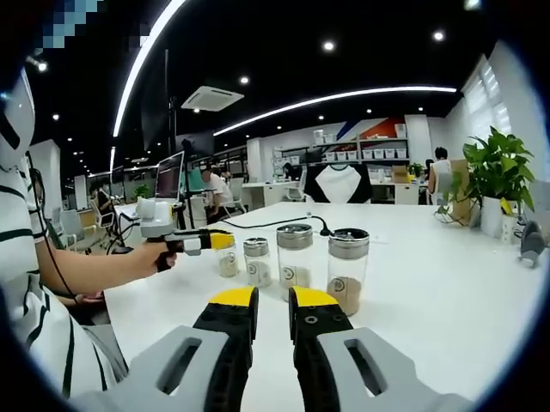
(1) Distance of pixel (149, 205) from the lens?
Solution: Pixel (149, 205) appears at a camera distance of 276 millimetres.
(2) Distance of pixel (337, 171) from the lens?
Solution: Pixel (337, 171) appears at a camera distance of 1215 millimetres.
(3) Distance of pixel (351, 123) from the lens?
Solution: Pixel (351, 123) appears at a camera distance of 4641 millimetres.
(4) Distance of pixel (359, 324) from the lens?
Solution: Pixel (359, 324) appears at a camera distance of 189 millimetres.
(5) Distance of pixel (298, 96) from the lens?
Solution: Pixel (298, 96) appears at a camera distance of 3737 millimetres.
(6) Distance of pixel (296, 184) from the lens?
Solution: Pixel (296, 184) appears at a camera distance of 4080 millimetres.
